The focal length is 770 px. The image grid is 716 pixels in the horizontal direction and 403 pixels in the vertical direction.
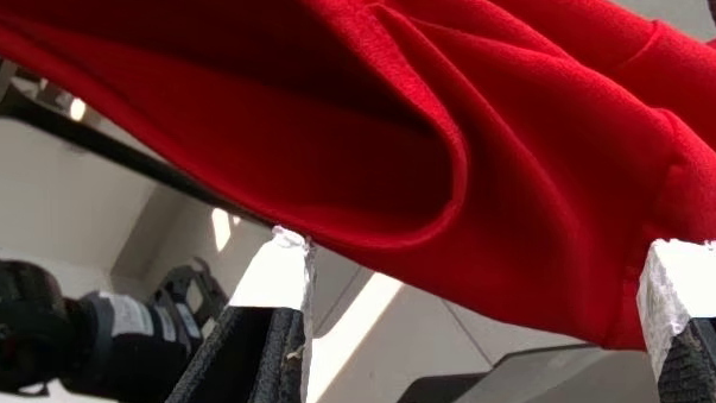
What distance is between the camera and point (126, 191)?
1.914 meters

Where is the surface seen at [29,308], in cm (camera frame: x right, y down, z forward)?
(-24.1, 8.0, 58.4)

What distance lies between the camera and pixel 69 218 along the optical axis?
186.8 cm

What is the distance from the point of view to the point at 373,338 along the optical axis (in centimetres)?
121.7

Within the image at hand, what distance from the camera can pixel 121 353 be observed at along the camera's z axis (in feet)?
2.060

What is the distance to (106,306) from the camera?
0.635m

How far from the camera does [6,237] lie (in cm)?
180.9

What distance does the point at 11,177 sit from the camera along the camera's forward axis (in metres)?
1.755

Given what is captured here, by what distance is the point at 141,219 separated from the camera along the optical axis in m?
1.957

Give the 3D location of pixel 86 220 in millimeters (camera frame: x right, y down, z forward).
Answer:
(-637, 50, 1893)

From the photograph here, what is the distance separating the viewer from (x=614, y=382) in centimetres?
59.5

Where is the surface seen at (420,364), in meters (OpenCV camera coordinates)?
(0.095, 0.239, 1.113)
